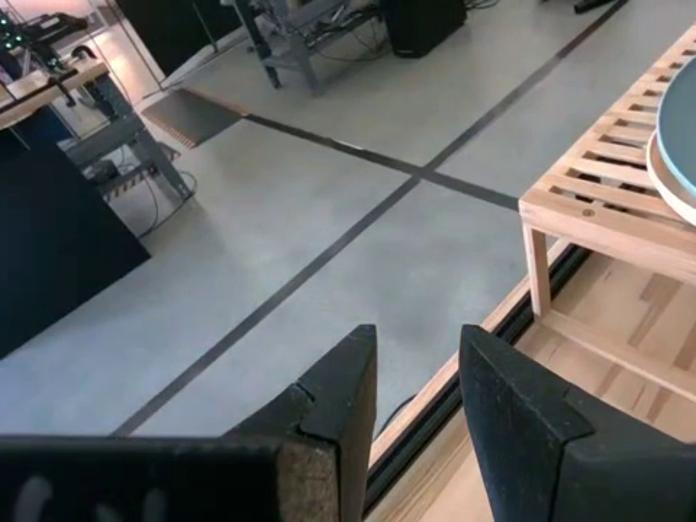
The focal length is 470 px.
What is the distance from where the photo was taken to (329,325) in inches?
71.32

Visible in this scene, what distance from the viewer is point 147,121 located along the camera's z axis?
447.6 cm

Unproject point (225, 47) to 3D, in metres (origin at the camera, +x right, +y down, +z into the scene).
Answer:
(-1.365, -2.404, 5.384)

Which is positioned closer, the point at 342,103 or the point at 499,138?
the point at 499,138

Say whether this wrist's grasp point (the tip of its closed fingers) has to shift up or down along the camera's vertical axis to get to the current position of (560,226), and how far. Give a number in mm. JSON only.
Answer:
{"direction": "up", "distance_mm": 47}

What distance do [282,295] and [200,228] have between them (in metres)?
0.924

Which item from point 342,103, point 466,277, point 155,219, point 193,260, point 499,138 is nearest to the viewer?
point 466,277

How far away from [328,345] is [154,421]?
0.699 meters

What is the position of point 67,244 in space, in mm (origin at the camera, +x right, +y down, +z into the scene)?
(-1368, -81, 2388)

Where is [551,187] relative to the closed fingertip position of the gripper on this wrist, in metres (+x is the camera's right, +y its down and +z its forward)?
(0.151, -0.081, 0.270)

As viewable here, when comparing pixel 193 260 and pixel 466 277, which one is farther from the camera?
pixel 193 260

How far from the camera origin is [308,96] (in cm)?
359.2

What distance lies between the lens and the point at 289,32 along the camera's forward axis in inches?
132.28

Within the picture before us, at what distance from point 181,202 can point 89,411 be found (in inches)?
57.15

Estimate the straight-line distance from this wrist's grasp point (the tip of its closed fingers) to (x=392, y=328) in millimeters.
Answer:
1603

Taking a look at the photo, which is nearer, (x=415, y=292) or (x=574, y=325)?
(x=574, y=325)

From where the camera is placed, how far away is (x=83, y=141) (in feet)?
8.793

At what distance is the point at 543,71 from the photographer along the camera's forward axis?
267.5 cm

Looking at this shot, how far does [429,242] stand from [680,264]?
166.5 cm

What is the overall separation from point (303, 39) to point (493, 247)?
8.114 ft

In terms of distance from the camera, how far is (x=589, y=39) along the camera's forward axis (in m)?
2.773

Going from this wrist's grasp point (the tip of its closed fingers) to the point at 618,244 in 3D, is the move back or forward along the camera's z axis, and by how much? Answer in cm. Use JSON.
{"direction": "forward", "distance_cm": 21.8}

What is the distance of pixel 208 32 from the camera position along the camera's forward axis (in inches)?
204.08

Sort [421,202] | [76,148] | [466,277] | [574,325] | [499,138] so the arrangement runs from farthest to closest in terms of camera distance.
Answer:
[76,148] > [499,138] > [421,202] > [466,277] > [574,325]

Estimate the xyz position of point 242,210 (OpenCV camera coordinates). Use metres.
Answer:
(-0.584, -0.281, 2.691)

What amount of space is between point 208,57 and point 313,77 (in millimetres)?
2371

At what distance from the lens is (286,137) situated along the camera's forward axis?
10.525 ft
